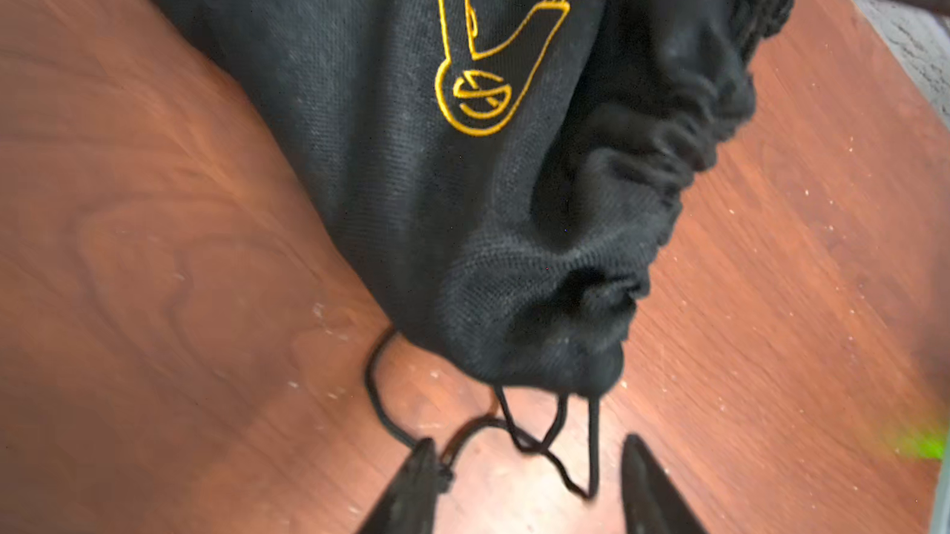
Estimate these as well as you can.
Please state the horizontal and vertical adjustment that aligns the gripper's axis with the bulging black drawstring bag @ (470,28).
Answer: 2.3 centimeters to the left, 7.8 centimeters up.
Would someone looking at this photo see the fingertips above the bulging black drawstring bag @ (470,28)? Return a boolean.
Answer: False.
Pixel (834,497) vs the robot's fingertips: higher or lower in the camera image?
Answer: Lower.
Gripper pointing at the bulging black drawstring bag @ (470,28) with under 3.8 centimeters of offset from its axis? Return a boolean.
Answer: False
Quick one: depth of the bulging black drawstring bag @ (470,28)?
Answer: 15.2 centimeters.
